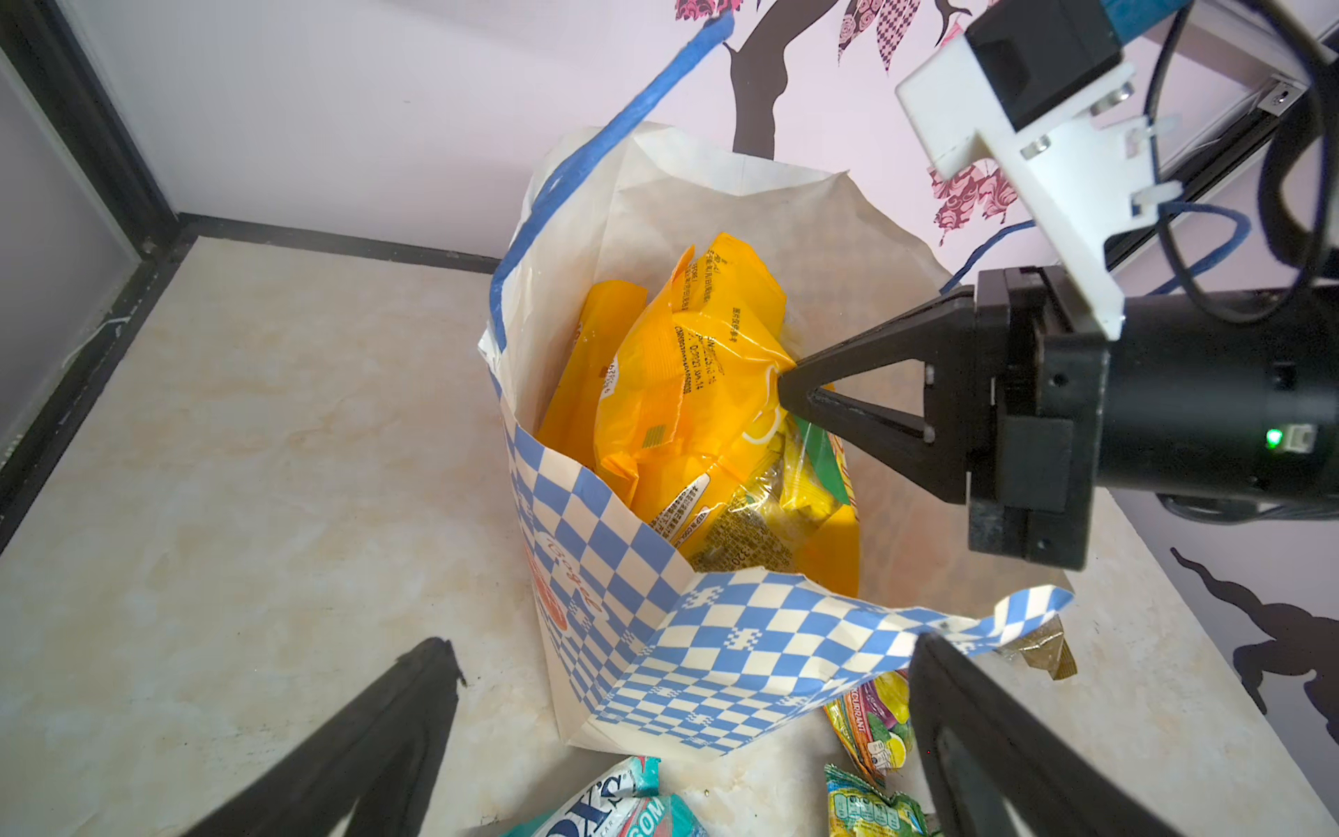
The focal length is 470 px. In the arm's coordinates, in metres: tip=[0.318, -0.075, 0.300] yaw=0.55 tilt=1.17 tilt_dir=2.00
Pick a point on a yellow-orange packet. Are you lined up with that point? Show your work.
Yellow-orange packet: pixel (690, 349)
Where the gripper would land, going straight down: (552, 769)
Offset right in the picture: about 0.017 m
Offset up in the picture: about 0.118 m
Picture right, in the arm's axes = (cos(yaw), sin(yaw)) = (cos(0.55), sin(0.55)) = (0.853, 0.523)
Picture up, in the arm's axes = (-sin(yaw), cos(yaw)) = (-0.523, 0.853)
Move = offset right * picture right + offset up * picture up = 0.017 * (0.853, 0.523) + 0.118 * (-0.523, 0.853) = (-0.047, 0.110) m
Goal = tip + move = (0.318, -0.075) + (-0.047, 0.110) = (0.271, 0.035) m
Length of the move = sqrt((-0.047)^2 + 0.110^2) = 0.120 m
Lined up (within 0.02 m)? 0.120 >= 0.02, so no
